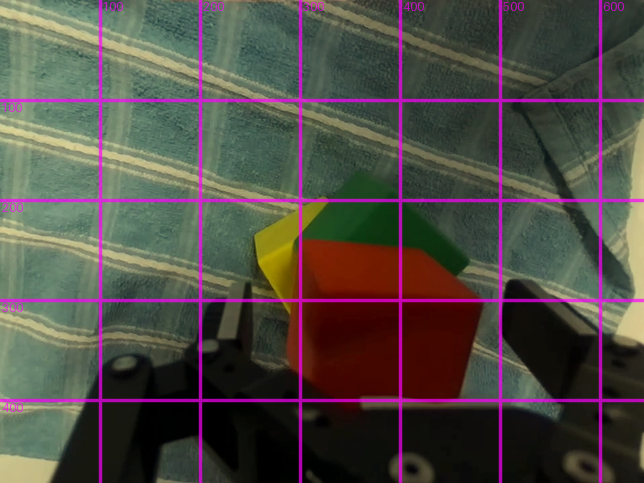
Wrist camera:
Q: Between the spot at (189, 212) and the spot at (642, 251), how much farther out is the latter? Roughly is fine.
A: By about 2 inches.
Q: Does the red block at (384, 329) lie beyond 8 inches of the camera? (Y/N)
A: N.
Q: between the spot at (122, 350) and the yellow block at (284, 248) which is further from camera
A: The spot at (122, 350) is the farther one.
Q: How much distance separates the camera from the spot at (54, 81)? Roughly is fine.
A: I'd say 9 inches.
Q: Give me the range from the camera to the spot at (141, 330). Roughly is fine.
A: 11 inches from the camera.
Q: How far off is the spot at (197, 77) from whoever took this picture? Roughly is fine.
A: It's about 9 inches away.
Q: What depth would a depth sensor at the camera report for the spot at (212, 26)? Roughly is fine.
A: Looks like 9 inches.
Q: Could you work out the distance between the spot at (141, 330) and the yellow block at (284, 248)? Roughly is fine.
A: Roughly 5 inches in a straight line.
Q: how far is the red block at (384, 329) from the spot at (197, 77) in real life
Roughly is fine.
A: About 7 inches.
